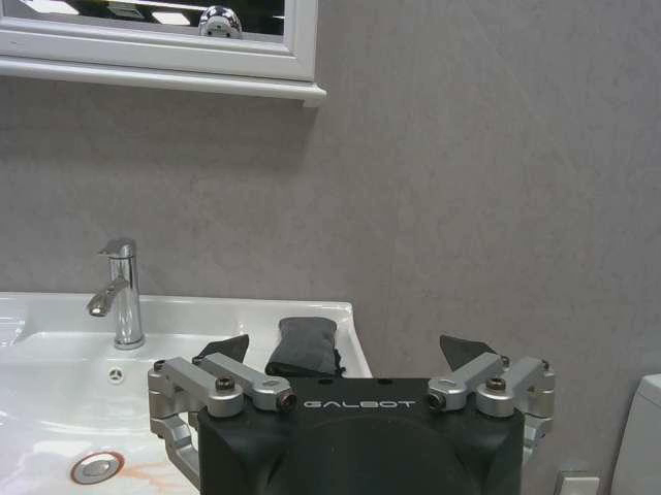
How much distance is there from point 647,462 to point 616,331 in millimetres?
281

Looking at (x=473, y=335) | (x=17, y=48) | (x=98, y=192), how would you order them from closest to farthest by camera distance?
1. (x=17, y=48)
2. (x=98, y=192)
3. (x=473, y=335)

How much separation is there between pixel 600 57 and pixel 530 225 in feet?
1.07

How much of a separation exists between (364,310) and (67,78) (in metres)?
0.62

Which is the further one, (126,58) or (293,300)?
(293,300)

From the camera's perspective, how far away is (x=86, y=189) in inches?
27.33

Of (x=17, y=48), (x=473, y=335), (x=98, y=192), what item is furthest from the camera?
(x=473, y=335)

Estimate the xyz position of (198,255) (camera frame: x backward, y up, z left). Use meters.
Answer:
(-0.740, -0.009, 0.231)

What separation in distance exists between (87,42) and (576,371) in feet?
3.60

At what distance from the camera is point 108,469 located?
0.58m

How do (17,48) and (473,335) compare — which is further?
(473,335)

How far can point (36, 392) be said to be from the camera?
626 mm

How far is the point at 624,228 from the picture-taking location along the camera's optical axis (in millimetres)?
809

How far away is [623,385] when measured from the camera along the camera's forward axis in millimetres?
896

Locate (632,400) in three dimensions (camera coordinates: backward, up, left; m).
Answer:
(-0.890, -0.339, -0.693)

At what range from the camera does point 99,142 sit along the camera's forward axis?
0.68 m

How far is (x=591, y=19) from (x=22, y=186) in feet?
3.42

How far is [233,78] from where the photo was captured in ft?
1.91

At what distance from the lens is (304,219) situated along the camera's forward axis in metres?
0.74

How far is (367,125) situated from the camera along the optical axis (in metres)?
0.71

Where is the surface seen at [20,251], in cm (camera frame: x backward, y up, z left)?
(-70.8, -0.2, 54.1)

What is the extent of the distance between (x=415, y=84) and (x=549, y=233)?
1.312ft

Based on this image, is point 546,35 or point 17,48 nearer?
point 17,48
